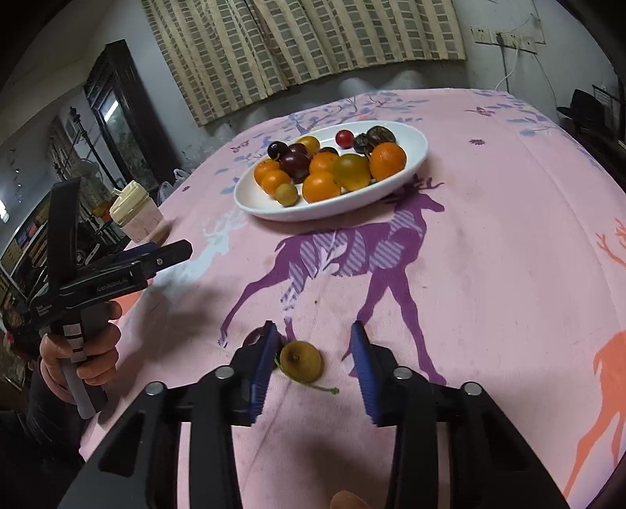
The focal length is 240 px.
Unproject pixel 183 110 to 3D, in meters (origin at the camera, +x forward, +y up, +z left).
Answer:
(1.131, 0.998, 0.836)

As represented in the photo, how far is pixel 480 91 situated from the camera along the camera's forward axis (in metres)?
0.40

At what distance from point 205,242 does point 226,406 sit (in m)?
0.28

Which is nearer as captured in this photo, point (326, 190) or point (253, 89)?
point (326, 190)

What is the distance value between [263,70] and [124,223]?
861 mm

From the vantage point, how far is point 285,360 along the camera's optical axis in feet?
0.43

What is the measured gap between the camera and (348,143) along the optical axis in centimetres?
33.2

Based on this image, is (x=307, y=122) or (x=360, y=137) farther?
(x=307, y=122)

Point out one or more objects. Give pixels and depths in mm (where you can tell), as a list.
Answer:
- white oval plate (254, 204)
- green stem (330, 390): 130 mm
- dark red fruit (256, 337)
- straw (117, 192)
- loose yellow-brown longan (302, 361): 129 mm

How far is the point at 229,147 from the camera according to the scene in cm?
62.6

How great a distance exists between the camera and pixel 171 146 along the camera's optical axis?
53.43 inches

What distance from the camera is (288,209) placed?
207 mm

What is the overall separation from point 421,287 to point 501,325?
0.208 ft

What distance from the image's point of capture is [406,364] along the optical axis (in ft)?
0.41

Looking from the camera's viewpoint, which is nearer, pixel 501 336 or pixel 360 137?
pixel 501 336

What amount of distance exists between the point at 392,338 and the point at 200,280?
8.28 inches

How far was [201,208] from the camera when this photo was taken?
390 mm

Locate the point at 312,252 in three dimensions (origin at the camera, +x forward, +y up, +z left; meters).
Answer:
(0.215, 0.013, 0.002)
